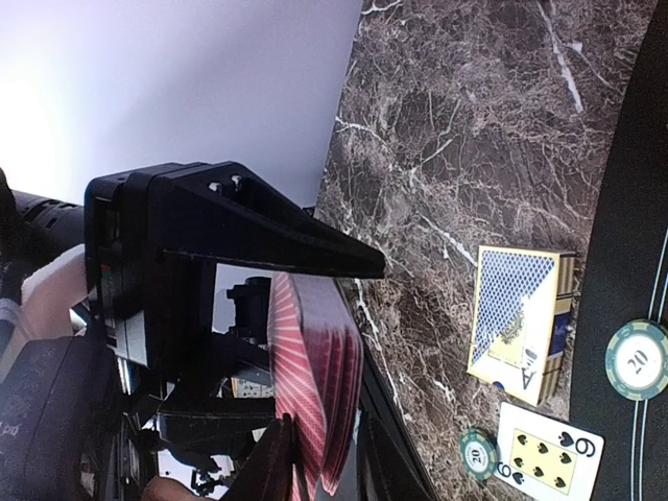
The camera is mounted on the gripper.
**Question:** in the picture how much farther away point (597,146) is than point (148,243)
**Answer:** About 0.052 m

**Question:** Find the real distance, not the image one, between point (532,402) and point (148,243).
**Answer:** About 0.211 m

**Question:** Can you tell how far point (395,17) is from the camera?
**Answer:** About 0.337 m

